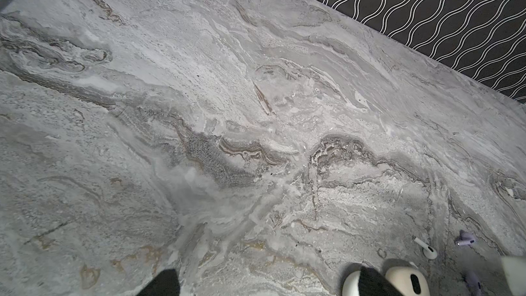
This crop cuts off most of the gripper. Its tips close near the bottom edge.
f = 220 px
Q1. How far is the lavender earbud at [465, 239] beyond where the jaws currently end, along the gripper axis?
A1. 17.4 centimetres or so.

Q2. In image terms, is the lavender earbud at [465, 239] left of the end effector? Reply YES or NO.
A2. NO

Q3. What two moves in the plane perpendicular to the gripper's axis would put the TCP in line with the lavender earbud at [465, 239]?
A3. You'd move 29.4 centimetres to the right and 16.0 centimetres down.

